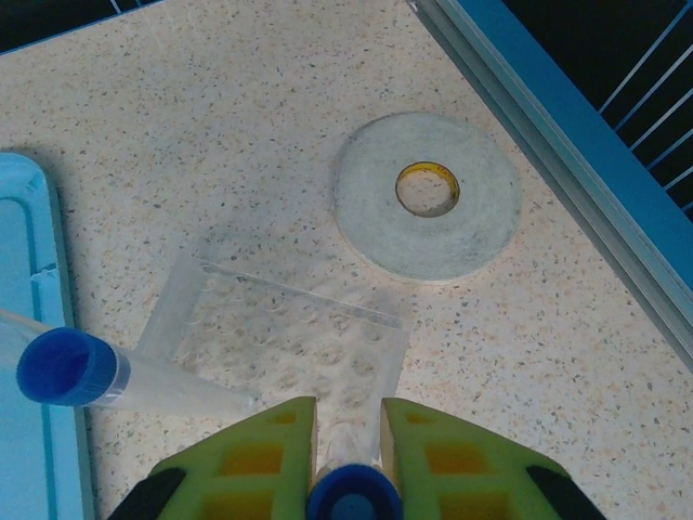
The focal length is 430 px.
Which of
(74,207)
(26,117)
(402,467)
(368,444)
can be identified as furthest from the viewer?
(26,117)

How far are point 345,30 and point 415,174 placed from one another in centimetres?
14.3

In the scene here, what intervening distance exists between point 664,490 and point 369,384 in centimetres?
16.4

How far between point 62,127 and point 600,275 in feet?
1.25

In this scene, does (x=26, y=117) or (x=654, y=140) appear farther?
(x=26, y=117)

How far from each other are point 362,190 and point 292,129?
0.242 ft

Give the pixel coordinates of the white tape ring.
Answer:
(429, 195)

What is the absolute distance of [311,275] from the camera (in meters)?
0.26

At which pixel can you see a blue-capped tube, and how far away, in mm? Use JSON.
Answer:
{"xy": [347, 496], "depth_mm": 60}

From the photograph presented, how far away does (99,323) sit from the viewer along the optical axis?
25.4cm

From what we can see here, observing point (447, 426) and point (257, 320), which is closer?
point (447, 426)

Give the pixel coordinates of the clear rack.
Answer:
[285, 338]

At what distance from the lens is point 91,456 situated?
8.98 inches

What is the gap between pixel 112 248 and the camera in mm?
271

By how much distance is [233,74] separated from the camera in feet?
1.05

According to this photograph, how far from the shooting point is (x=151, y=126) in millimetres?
303

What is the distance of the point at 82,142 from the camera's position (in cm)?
29.9

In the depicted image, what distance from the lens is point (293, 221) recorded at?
277 millimetres

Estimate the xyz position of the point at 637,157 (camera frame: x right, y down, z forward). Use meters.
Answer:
(0.208, -0.077, 0.302)

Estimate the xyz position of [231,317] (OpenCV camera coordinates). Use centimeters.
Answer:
(-7.0, 3.2, 25.4)
